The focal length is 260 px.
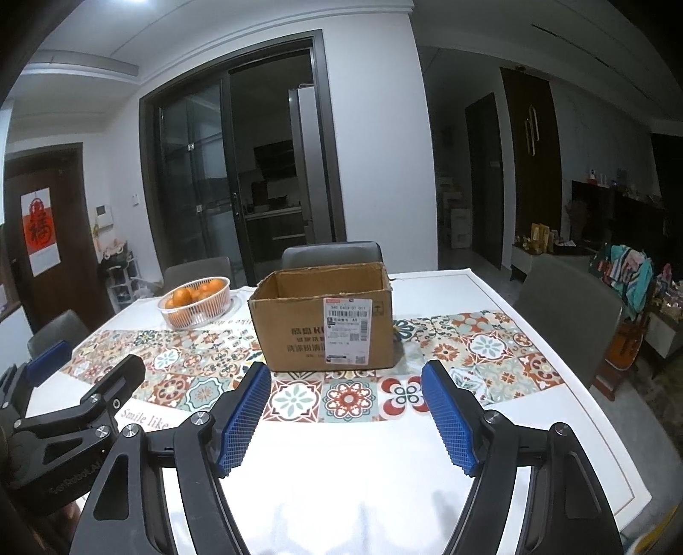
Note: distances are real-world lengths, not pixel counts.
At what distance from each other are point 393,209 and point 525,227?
1659mm

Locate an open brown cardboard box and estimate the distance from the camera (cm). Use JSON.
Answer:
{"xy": [324, 328], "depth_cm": 41.1}

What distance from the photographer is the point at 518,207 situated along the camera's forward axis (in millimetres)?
2085

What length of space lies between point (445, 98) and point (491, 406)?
3.908 metres

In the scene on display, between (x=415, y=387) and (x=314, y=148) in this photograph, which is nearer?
(x=415, y=387)

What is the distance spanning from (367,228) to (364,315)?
1.270m

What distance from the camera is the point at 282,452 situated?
0.300 metres

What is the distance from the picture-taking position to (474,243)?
3357mm

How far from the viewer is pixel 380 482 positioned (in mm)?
250

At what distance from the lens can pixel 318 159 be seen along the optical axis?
154.5 cm

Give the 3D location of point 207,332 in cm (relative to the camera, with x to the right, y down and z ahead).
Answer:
(-36.9, 10.2, 63.0)

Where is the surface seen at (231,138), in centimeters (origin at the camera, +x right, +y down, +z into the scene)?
(-78.3, -106.6, 145.2)

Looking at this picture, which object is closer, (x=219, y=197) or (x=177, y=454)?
(x=177, y=454)

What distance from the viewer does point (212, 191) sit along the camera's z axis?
163.5cm

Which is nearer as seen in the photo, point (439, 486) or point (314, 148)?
point (439, 486)

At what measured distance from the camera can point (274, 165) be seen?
11.027ft

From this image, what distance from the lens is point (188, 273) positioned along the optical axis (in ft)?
3.072

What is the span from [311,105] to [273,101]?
1.758 metres
